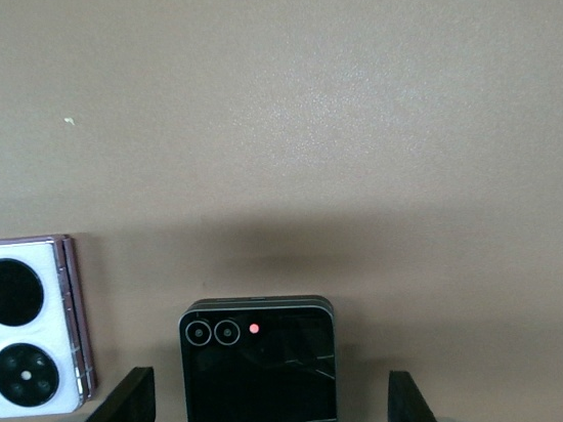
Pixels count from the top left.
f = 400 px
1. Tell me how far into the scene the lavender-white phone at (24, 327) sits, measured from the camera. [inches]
7.3 inches
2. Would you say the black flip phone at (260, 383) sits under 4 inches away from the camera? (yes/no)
No
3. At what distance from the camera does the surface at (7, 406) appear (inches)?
7.5 inches
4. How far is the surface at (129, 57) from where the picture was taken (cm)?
18.5 centimeters
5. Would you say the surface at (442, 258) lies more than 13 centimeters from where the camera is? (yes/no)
Yes
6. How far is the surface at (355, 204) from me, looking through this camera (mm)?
182 millimeters
